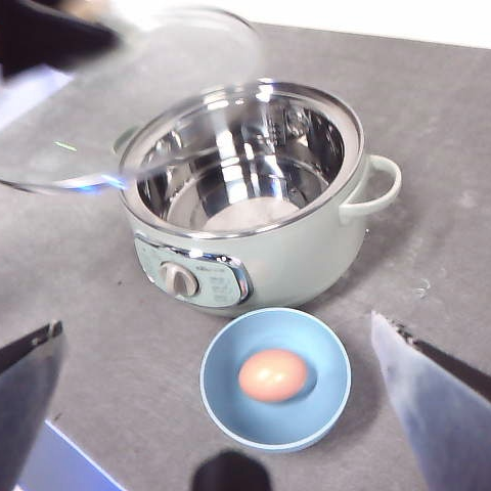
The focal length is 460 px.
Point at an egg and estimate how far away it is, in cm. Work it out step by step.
Pixel: (274, 375)
Edge pixels: (238, 375), (307, 375)
Span in the image = 307 - 238 = 69 px
Actual span ~ 5.8 cm
Distance = focal length * actual span / span in the image = 460 * 5.8 / 69 = 38.7 cm
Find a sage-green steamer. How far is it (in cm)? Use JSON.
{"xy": [298, 266], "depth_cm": 39.8}
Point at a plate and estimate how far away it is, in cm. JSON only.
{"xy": [216, 393], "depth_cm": 38.7}
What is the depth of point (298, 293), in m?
0.423
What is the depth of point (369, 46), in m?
0.784
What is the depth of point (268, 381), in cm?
38.1
